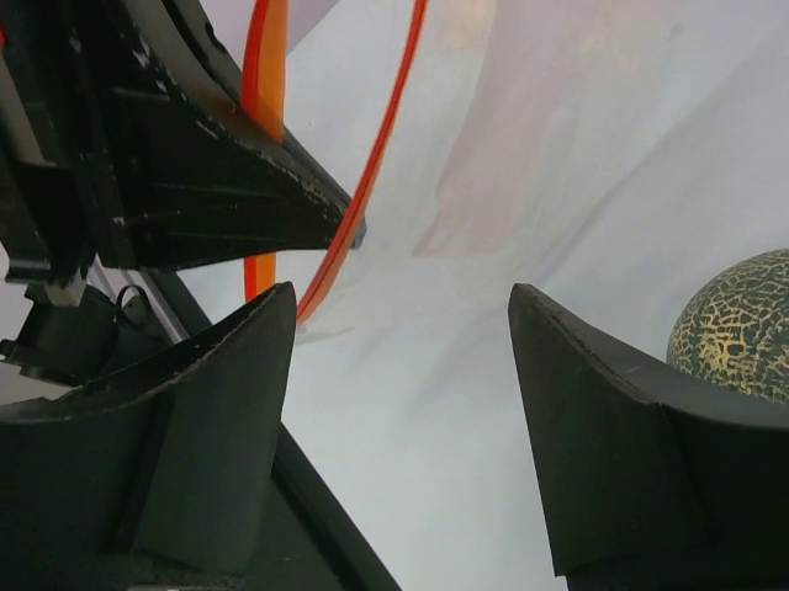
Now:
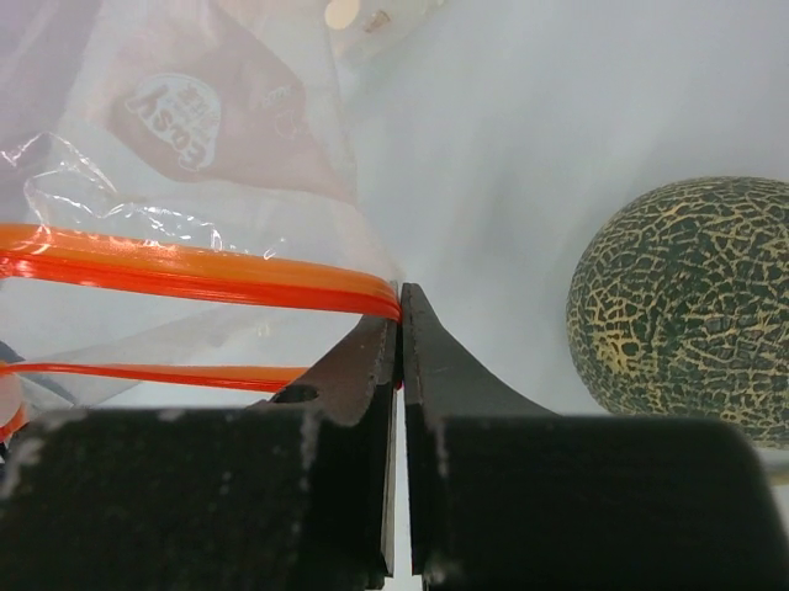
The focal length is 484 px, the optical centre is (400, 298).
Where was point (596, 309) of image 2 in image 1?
[711, 316]
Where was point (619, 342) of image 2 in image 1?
[726, 343]
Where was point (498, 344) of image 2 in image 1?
hidden
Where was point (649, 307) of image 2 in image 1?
[763, 318]
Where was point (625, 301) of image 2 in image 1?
[742, 311]
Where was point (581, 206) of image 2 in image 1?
[702, 273]
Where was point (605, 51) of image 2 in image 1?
[764, 158]
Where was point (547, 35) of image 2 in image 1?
[714, 132]
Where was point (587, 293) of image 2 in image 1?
[706, 304]
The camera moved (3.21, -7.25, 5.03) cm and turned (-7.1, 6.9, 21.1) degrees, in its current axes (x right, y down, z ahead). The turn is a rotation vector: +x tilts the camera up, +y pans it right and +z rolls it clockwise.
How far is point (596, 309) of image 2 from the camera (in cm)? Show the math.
In image 1: (711, 316)
Lens distortion: small
Without the rotation = (711, 316) rotated by (7.1, -6.9, -21.1) degrees = (616, 160)
Parallax in y = 160 - 309 = -149 px
Pixels from centre = 160 - 298 = -138 px
Depth = (focal length × move down - pixels from centre × move ahead) / parallax = (484 × (-7.25) - (-138) × 5.03) / (-149) = (-3509 - (-694.14)) / (-149) = -2814.86 / (-149) = 18.9 cm
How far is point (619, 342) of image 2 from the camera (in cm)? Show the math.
In image 1: (726, 343)
Lens distortion: small
Without the rotation = (726, 343) rotated by (7.1, -6.9, -21.1) degrees = (635, 180)
Parallax in y = 180 - 342 = -162 px
Pixels from centre = 180 - 298 = -118 px
Depth = (focal length × move down - pixels from centre × move ahead) / parallax = (484 × (-7.25) - (-118) × 5.03) / (-162) = (-3509 - (-593.54)) / (-162) = -2915.46 / (-162) = 18.0 cm
